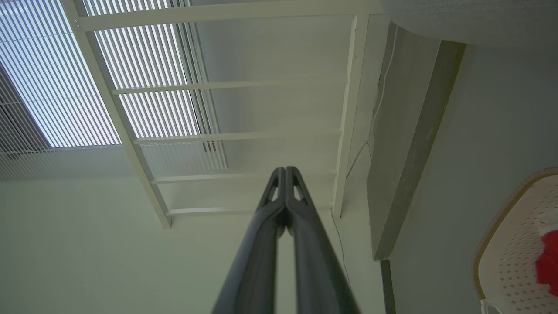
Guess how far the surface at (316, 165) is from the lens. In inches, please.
I'd estimate 44 inches.
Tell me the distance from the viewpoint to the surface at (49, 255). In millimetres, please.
That's 1045 millimetres.
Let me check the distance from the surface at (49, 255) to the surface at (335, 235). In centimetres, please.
148 centimetres or so.
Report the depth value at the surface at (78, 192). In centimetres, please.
It's about 116 centimetres away.
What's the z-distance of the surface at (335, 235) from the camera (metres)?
The depth is 1.01 metres.
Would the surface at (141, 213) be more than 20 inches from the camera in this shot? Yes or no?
Yes.
